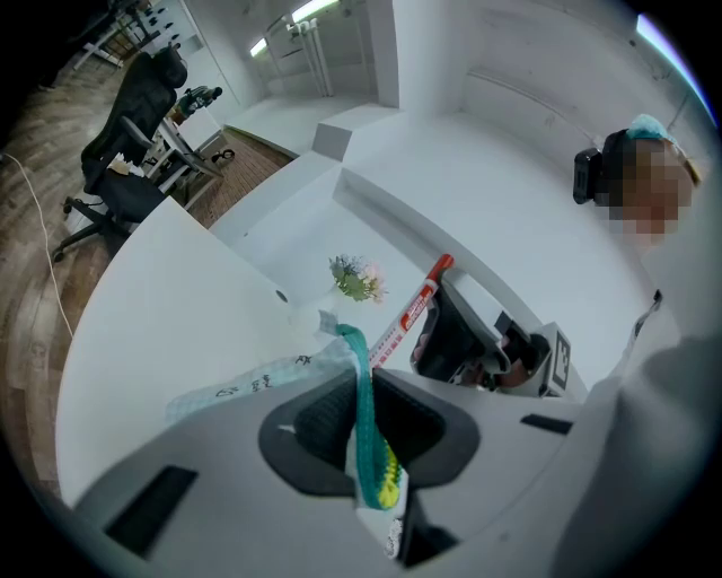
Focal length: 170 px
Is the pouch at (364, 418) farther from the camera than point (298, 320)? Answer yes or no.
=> No
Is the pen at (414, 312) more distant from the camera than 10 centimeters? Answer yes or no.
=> Yes
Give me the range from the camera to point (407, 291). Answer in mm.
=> It's about 774 millimeters away.
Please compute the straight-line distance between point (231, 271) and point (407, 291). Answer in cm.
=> 68.9 centimeters
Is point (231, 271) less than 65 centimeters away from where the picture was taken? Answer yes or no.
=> Yes
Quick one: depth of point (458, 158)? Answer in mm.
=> About 857 millimeters from the camera.
